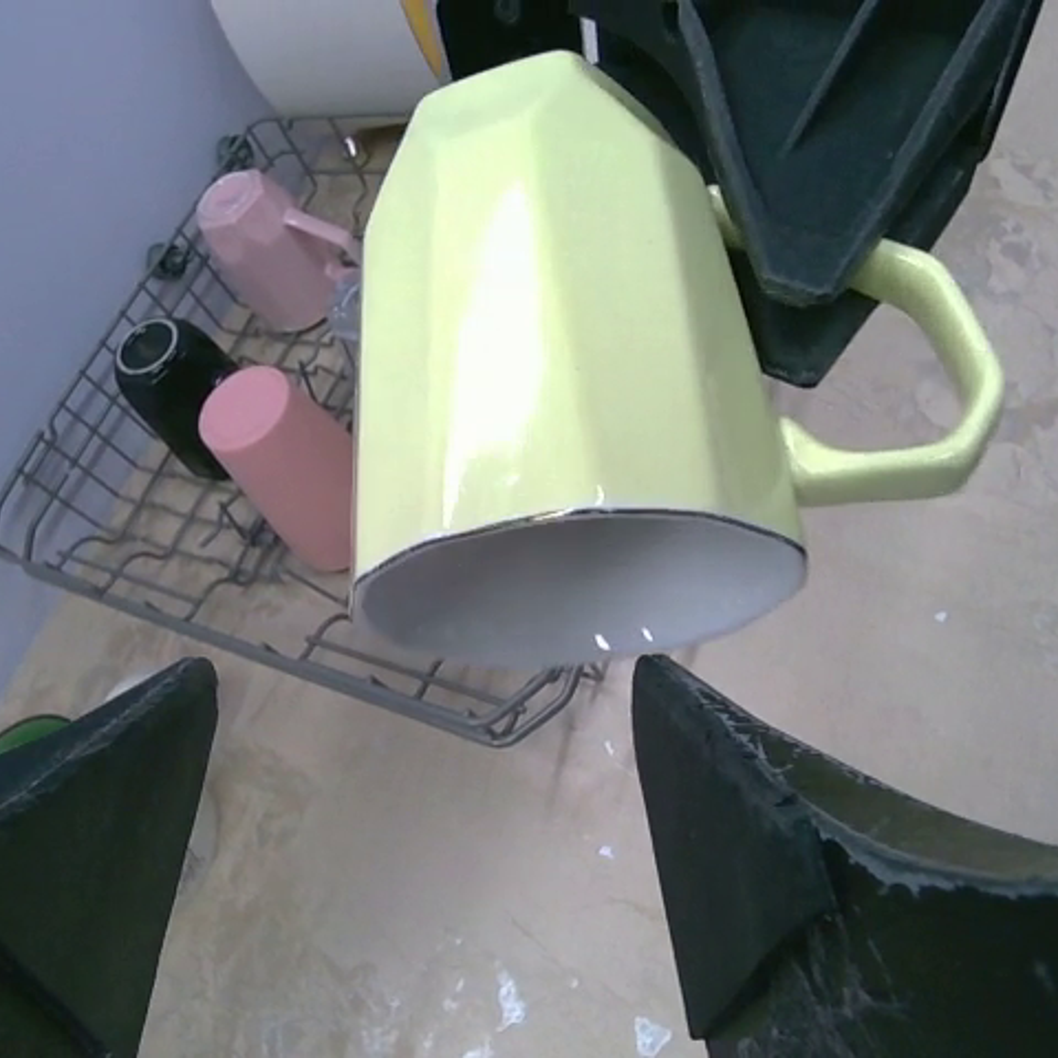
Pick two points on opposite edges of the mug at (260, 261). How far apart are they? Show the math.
Real span ≈ 8.4 cm
Edge pixels: (238, 294), (296, 208)
Span in pixels = √((296 − 238)² + (294 − 208)²) = 104 px
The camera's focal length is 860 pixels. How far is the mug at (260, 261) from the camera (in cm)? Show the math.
Distance from the camera = focal length × real span / span in pixels = 860 × 8.4 / 104 = 69.5 cm
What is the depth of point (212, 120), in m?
0.729
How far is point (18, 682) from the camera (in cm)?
65.1
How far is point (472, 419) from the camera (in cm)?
13.0
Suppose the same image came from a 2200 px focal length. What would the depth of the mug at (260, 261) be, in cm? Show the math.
Distance from the camera = focal length × real span / span in pixels = 2200 × 8.4 / 104 = 177.7 cm
